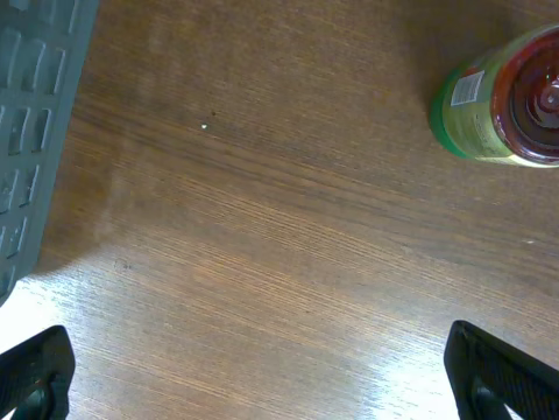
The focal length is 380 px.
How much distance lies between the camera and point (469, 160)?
0.269 m

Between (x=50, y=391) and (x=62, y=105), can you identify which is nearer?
(x=50, y=391)

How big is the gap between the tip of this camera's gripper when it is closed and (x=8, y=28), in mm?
184

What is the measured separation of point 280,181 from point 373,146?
2.78 inches

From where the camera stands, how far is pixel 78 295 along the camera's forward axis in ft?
0.995

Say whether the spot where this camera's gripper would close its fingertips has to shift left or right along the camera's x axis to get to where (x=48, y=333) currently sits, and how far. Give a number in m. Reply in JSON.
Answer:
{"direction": "left", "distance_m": 0.050}

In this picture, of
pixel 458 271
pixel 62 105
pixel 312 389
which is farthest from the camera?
pixel 312 389

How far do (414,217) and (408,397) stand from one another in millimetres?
145

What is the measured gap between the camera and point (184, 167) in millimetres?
280

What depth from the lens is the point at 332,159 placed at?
0.274 meters

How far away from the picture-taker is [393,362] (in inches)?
11.75

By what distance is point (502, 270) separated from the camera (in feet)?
0.923

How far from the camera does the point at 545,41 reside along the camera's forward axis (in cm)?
17.6

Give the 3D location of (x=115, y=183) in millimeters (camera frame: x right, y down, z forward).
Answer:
(-126, -20, 285)

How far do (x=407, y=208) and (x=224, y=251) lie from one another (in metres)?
0.139

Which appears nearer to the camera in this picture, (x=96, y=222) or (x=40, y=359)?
(x=40, y=359)

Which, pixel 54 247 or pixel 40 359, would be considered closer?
pixel 40 359

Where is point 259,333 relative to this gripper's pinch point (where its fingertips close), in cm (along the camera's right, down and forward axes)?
(-1.1, 6.4, 20.5)

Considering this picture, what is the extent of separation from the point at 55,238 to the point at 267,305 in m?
0.179

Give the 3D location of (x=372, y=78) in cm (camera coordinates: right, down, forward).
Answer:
(6.3, -9.0, 26.3)

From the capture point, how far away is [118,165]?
0.282 m

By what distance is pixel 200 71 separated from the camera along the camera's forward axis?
268 mm

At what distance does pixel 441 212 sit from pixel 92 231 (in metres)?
0.266

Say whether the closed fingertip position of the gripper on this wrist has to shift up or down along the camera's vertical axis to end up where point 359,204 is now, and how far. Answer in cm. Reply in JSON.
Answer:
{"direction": "up", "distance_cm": 3.8}

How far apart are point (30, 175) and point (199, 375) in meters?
0.199

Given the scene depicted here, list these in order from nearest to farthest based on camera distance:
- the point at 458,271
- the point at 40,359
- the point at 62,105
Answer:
the point at 40,359
the point at 62,105
the point at 458,271

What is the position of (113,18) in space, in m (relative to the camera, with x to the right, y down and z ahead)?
(-0.119, -0.137, 0.264)
